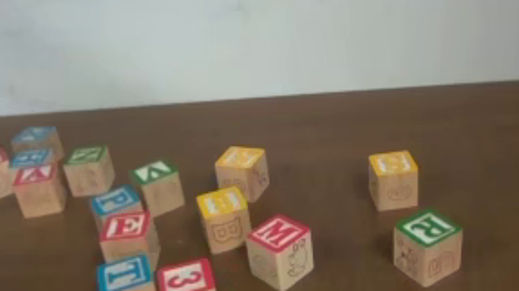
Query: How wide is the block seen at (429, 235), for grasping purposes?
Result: around 3.8 cm
